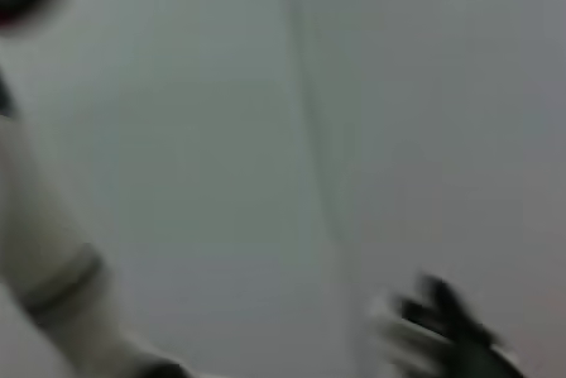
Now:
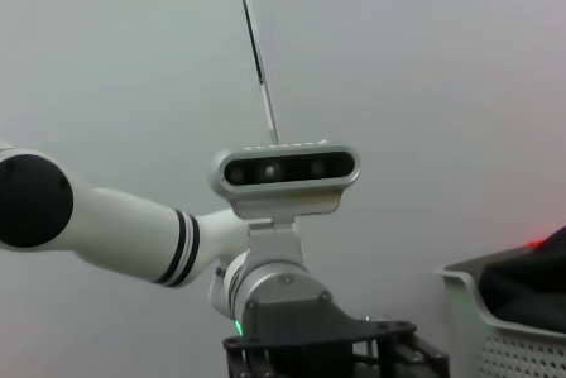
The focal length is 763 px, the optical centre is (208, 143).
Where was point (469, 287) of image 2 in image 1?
out of view
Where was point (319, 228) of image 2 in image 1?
out of view
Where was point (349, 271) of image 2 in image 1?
out of view
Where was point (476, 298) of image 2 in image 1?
out of view
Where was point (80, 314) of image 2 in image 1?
out of view
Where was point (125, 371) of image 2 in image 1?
out of view
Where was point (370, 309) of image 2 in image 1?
out of view
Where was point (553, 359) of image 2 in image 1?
out of view
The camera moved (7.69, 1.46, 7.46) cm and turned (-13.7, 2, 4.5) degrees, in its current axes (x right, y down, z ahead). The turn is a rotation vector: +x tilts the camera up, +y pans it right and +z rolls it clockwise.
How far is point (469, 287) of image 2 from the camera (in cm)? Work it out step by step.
In image 1: out of view, so can't triangulate
Depth ~ 60.2 cm
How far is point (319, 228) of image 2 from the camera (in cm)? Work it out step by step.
In image 1: out of view, so can't triangulate
Depth ~ 73.1 cm
